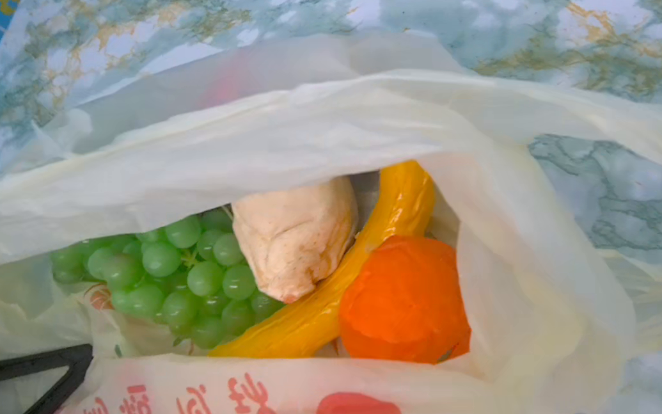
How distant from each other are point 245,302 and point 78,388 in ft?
0.344

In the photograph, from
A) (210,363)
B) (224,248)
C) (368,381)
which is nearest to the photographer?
(368,381)

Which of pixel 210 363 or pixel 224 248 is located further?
pixel 224 248

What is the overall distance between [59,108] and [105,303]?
0.254 m

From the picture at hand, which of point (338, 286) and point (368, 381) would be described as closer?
point (368, 381)

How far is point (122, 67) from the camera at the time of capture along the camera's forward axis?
0.435 metres

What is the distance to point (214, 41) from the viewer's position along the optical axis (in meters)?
0.386

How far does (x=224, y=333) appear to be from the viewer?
0.261 meters

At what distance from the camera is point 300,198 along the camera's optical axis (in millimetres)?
216

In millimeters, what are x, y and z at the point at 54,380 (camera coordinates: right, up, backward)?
(-154, -91, -271)

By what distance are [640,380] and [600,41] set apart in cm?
17.5

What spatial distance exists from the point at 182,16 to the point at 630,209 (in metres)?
0.399

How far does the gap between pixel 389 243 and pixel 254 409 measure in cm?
9.1

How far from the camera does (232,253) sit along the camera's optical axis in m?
0.250

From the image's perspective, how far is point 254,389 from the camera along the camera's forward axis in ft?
0.642

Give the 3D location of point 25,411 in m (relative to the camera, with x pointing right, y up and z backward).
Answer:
(-0.166, -0.105, -0.267)

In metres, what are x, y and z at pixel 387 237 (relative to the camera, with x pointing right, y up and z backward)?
(0.030, -0.014, -0.215)

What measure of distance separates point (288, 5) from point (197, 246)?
0.683 ft

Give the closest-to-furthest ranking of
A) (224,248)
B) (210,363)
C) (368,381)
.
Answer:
(368,381) → (210,363) → (224,248)

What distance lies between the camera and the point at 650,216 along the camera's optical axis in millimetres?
192

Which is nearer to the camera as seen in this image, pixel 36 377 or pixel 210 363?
pixel 210 363

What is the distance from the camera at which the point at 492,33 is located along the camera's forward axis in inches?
10.43

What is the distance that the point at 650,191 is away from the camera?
0.195m
